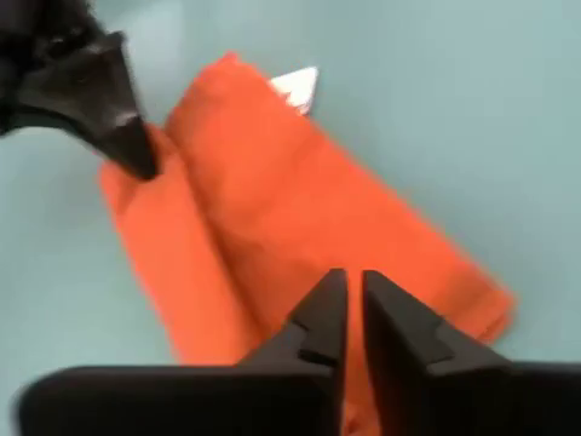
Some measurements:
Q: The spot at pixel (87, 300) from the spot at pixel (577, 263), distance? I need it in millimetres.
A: 276 millimetres
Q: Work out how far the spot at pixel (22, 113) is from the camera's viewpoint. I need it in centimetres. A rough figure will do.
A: 23 centimetres
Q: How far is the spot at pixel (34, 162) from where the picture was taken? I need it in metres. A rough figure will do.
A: 0.39 metres
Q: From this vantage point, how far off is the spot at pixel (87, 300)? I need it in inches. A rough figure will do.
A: 10 inches
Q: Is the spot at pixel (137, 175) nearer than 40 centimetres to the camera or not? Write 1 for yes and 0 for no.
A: 1
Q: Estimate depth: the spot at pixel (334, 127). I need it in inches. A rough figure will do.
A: 9 inches
